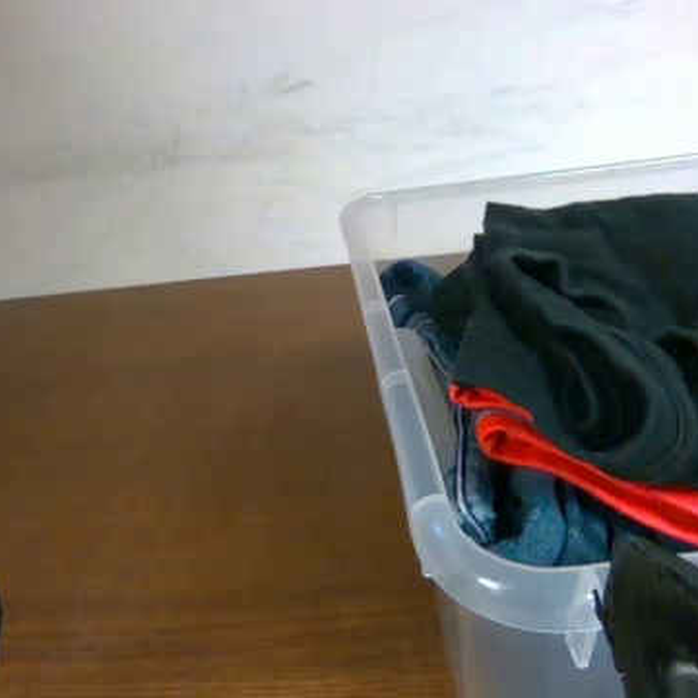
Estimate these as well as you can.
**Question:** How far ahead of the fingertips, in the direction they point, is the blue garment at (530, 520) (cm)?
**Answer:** about 8.4 centimeters

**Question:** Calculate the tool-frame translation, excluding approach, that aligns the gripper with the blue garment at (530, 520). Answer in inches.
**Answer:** 2.8 inches to the right, 2.5 inches down

